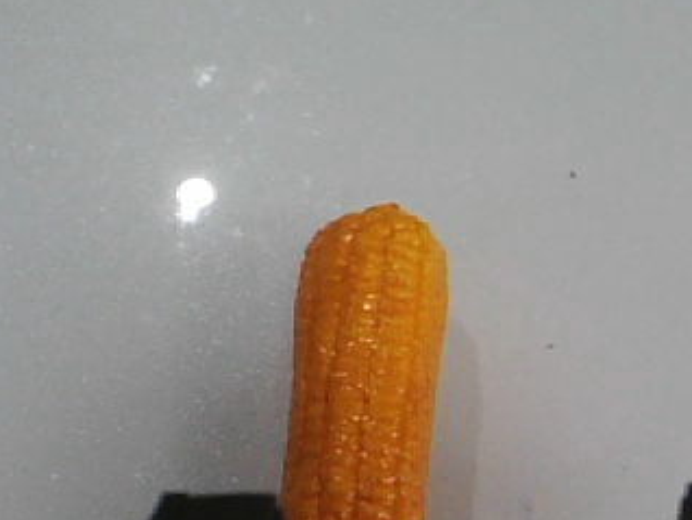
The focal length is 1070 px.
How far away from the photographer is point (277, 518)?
10.7 cm

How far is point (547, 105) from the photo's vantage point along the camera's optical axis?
1.238 ft

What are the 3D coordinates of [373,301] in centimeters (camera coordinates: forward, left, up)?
(29.9, -0.8, -1.2)

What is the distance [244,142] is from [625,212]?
134mm

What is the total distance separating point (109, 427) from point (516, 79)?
18.3 centimetres

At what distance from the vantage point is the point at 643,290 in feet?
1.12

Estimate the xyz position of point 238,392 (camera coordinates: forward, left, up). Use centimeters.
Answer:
(33.7, 3.3, -4.1)

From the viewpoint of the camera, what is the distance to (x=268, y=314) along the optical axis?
349mm

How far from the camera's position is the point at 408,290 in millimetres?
301

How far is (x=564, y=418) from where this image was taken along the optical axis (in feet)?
1.06

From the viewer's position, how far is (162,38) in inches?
15.80

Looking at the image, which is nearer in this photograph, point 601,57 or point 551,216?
point 551,216

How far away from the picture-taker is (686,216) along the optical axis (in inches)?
13.90

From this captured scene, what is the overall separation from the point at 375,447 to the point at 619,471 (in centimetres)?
8.3

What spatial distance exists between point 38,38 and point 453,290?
0.18 metres

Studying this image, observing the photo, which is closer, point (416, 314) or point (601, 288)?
point (416, 314)

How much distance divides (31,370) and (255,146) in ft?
0.34

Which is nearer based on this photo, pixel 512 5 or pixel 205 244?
pixel 205 244

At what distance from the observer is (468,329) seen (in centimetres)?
34.1

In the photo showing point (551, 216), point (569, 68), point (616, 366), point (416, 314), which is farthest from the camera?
point (569, 68)

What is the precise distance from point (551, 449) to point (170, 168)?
16.0 centimetres

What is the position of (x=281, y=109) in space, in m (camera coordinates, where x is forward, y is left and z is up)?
(0.384, 0.022, 0.053)

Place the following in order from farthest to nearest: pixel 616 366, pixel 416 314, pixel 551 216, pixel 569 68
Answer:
pixel 569 68 > pixel 551 216 > pixel 616 366 > pixel 416 314
